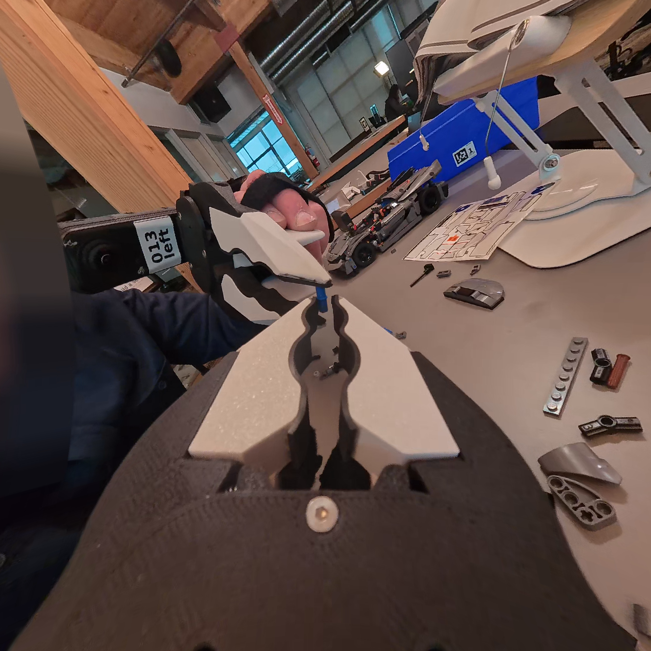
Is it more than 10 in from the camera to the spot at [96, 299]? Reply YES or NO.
YES
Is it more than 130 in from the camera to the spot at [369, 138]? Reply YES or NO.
NO
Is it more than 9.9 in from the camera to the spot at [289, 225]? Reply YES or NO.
NO
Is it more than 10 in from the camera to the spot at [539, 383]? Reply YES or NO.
NO
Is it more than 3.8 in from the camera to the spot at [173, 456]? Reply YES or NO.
NO
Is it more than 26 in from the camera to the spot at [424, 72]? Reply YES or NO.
NO
